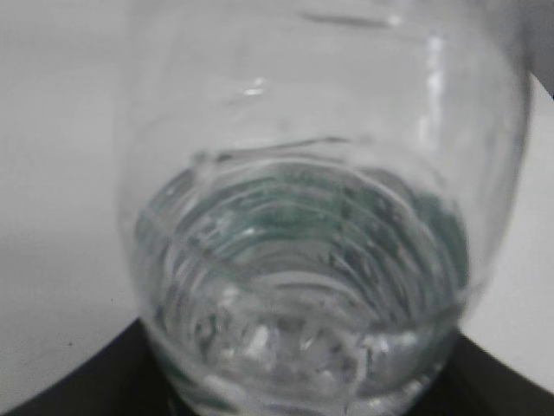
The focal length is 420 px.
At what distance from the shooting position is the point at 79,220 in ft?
0.618

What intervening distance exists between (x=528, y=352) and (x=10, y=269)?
0.650 feet

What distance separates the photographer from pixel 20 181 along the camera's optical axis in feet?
0.669

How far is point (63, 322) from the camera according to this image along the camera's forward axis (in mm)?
152

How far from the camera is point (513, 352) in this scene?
0.518 ft

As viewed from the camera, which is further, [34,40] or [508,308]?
[34,40]

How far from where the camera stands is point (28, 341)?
146 mm

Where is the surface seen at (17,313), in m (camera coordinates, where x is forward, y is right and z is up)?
(0.154, -0.093, -0.043)

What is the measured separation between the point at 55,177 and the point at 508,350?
0.209 metres

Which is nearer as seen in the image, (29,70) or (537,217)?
(537,217)

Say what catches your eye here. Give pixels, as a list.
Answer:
- bottle (303, 261)

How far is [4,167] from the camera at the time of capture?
212 millimetres

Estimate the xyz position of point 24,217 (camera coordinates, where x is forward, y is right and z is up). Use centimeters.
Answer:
(18.7, -11.0, -1.0)

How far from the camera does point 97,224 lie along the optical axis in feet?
0.615

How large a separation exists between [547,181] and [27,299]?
0.251 m

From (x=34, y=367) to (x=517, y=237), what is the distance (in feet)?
0.666

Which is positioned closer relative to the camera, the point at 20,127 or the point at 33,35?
the point at 20,127

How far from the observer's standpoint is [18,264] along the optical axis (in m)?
0.169
